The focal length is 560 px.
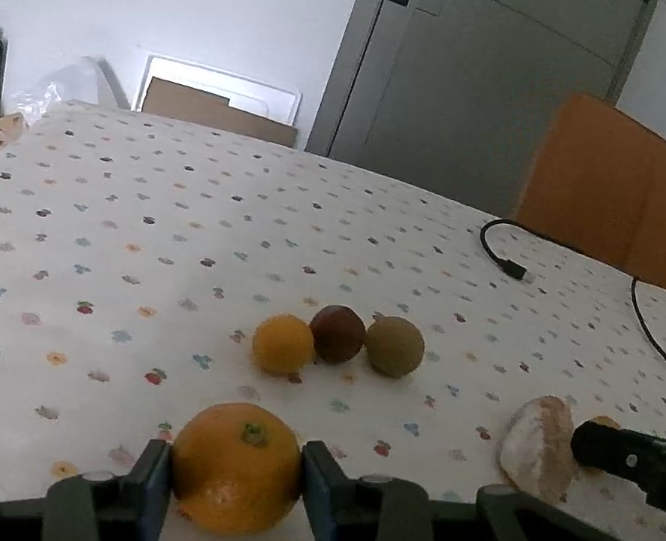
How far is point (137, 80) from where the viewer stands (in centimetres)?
158.0

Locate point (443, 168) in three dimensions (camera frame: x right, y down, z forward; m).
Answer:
(0.360, -0.327, 1.763)

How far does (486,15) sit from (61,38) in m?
1.293

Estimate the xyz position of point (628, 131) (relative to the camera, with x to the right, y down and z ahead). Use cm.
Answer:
(43.8, -20.9, 72.4)

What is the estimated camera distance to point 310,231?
0.350 m

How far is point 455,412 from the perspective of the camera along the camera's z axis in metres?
0.247

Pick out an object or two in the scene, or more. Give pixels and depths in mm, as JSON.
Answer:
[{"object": "large orange", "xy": [236, 468], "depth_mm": 132}]

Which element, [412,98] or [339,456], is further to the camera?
[412,98]

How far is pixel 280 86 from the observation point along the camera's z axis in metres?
1.632

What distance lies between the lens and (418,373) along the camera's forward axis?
26.4 cm

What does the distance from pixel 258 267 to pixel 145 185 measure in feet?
0.328

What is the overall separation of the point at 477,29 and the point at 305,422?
1624mm

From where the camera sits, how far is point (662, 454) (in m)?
0.168

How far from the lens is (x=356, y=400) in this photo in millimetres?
230

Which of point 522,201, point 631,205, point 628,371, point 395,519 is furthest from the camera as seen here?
point 631,205

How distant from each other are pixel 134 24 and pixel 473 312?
1544 millimetres

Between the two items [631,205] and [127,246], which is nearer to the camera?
[127,246]

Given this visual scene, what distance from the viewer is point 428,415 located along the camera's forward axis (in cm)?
23.9
